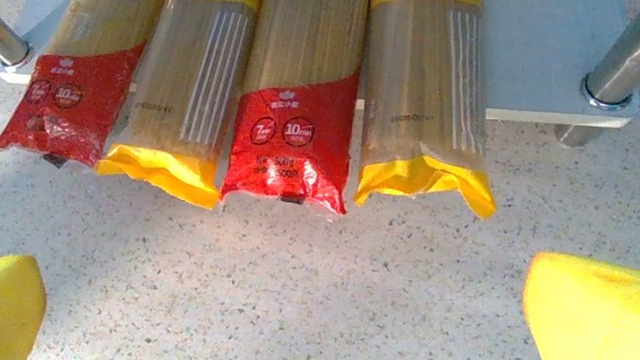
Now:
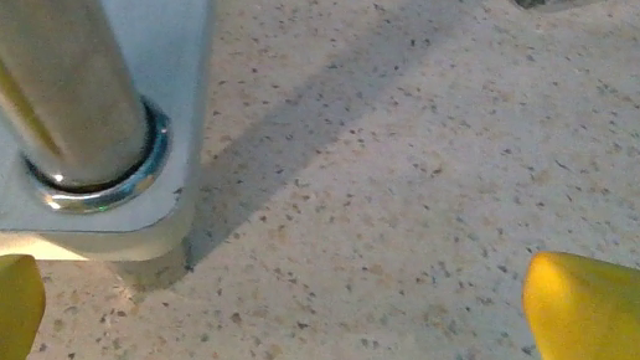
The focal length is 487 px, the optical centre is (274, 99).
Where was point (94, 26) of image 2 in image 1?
moved
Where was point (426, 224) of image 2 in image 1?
out of view
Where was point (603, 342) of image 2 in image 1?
on the gripper
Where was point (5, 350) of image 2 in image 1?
on the gripper
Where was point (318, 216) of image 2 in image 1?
[610, 254]
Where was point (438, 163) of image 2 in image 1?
out of view
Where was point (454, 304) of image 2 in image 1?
out of view
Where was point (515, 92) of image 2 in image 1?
out of view
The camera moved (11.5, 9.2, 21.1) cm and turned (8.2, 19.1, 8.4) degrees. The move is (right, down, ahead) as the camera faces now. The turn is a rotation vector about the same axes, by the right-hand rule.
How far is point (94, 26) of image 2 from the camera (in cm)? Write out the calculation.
Same point in image 1: it moved, so can't triangulate
Depth by eye ≈ 7.6 cm
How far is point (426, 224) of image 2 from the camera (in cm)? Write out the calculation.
Same point in image 1: out of view, so can't triangulate
Depth by eye ≈ 16.5 cm
